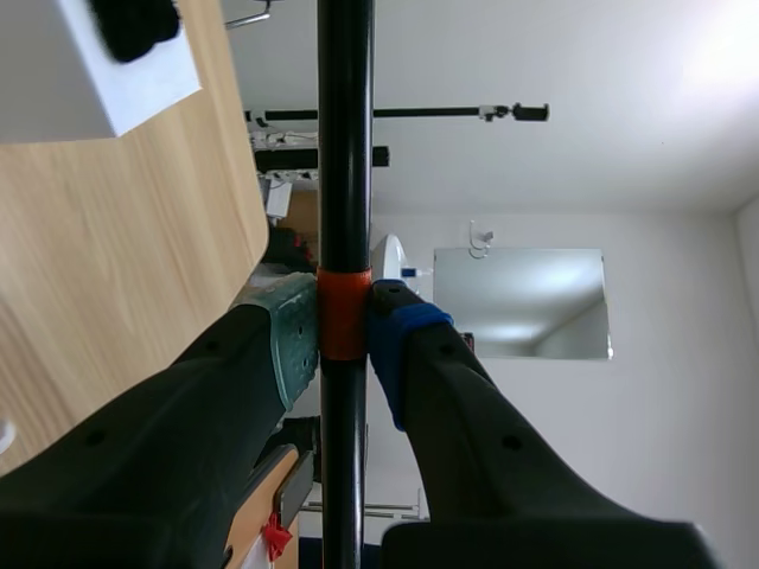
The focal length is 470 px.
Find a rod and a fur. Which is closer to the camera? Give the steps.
Rod: at (346, 178), depth ≈ 10.3 cm
Fur: at (138, 23), depth ≈ 25.6 cm
Comparison: 10.3 < 25.6
Closer: rod
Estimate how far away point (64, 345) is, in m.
0.319
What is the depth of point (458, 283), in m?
2.634
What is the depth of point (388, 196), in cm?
254.7
